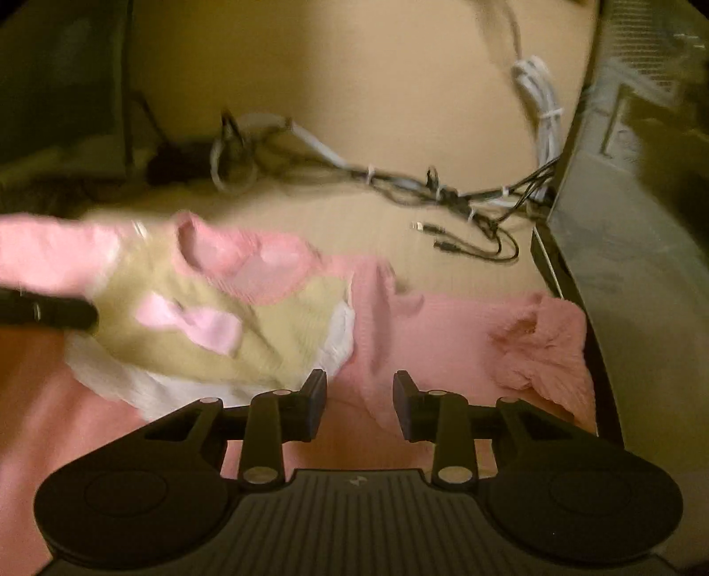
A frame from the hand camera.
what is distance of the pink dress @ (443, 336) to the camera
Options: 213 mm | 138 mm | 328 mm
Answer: 213 mm
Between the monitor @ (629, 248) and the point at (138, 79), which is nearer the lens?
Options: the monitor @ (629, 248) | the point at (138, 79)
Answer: the monitor @ (629, 248)
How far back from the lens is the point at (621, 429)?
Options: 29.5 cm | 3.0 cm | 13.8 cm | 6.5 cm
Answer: 13.8 cm
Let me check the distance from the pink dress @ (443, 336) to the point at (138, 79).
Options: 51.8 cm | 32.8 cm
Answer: 51.8 cm
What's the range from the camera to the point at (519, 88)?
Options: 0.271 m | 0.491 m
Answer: 0.271 m
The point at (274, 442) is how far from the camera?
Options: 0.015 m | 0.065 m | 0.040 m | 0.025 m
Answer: 0.065 m
